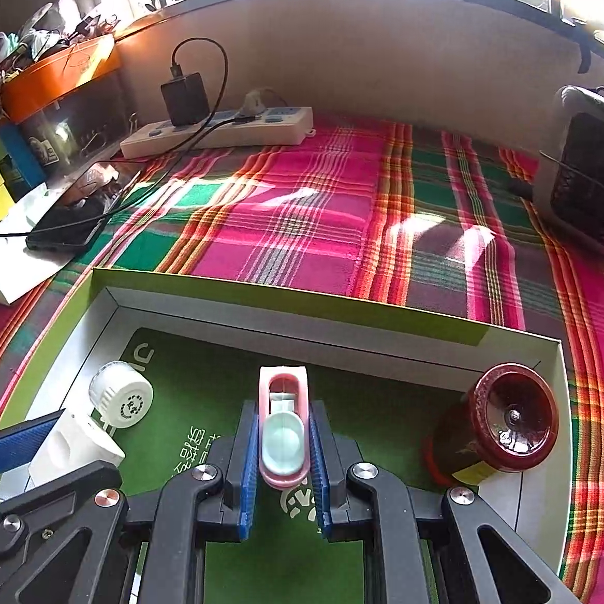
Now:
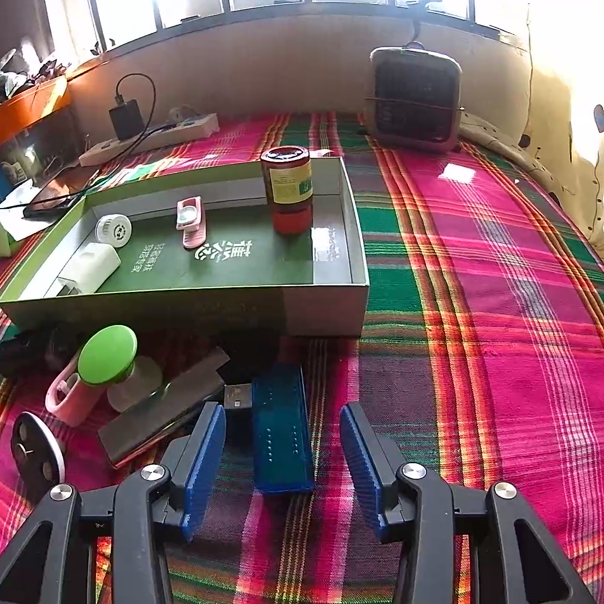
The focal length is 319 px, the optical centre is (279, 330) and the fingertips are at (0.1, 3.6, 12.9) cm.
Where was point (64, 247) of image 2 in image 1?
[64, 363]
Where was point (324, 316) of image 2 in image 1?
out of view
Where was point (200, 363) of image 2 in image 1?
out of view
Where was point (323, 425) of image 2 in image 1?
out of view
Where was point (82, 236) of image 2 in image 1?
[90, 340]
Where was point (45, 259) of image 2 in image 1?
[41, 382]
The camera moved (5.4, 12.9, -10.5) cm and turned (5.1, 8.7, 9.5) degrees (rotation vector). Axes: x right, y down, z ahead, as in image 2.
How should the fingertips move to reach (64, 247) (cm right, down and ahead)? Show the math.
Same point in image 1: (64, 363)
Lens distortion: too large to triangulate
Depth by eye ≈ 22.9 cm
Right of the camera ≈ -19.0 cm
Down from the camera ≈ -7.4 cm
From the fingertips = (right, down, depth) − fingertips = (-19.0, -7.4, 22.9) − (0.1, 3.6, 12.9) = (-19.1, -11.0, 10.0) cm
Between the fingers? no
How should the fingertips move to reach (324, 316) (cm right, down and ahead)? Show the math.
Same point in image 1: out of view, so can't triangulate
Depth by eye ≈ 14.7 cm
Right of the camera = (x − centre x) × depth ÷ focal length = (324 − 279) × 14.7 ÷ 319 = 2.1 cm
Down from the camera = (y − centre y) × depth ÷ focal length = (316 − 330) × 14.7 ÷ 319 = -0.6 cm
From the fingertips = (right, down, depth) − fingertips = (2.1, -0.6, 14.7) − (0.1, 3.6, 12.9) = (2.0, -4.2, 1.8) cm
Between the fingers? no
